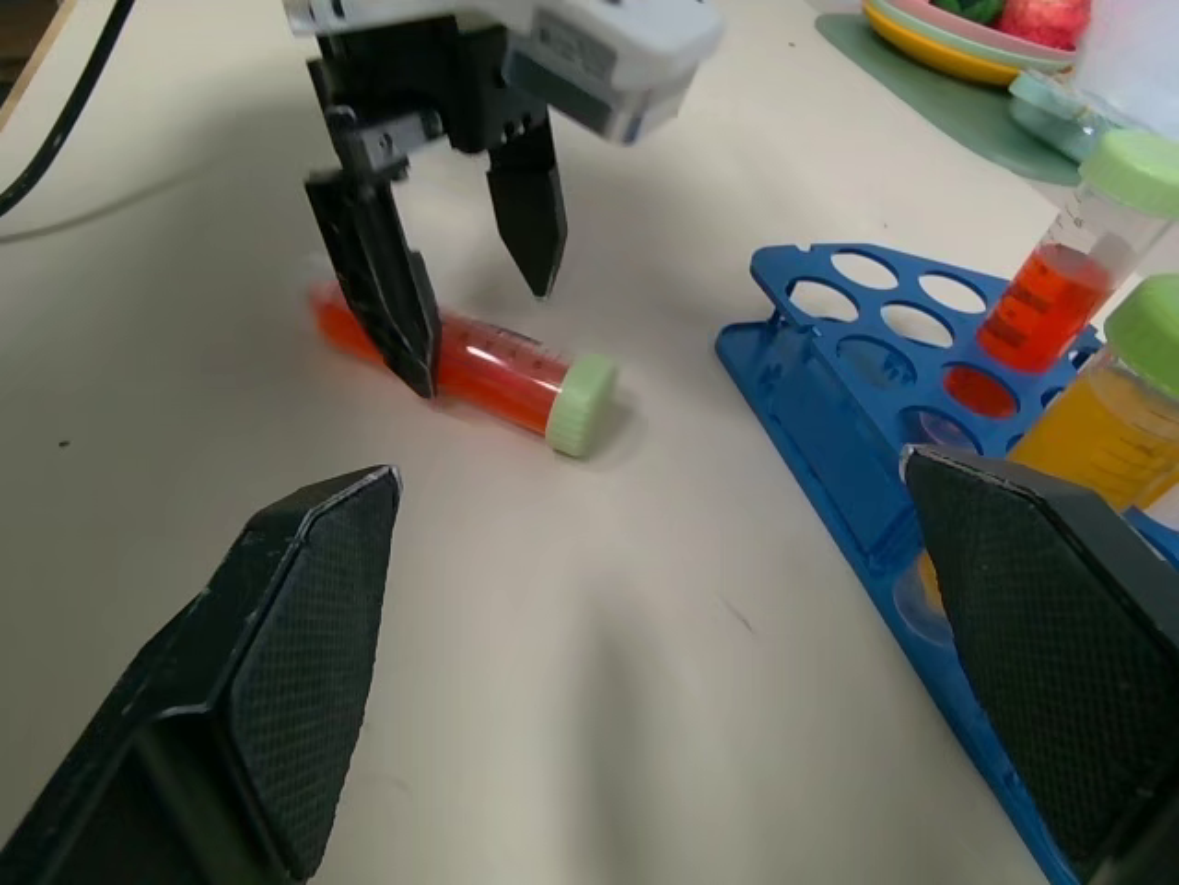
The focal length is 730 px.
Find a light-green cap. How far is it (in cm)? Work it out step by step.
Location: (583, 401)
Edges: (562, 452), (599, 356)
Size in the image = sqrt((599 - 562)^2 + (452 - 356)^2) = 103 px
True size: about 3.3 cm
Distance = focal length * true size / size in the image = 730 * 3.3 / 103 = 23.4 cm
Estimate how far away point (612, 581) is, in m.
0.211
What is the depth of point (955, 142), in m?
0.525
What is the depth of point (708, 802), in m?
0.173
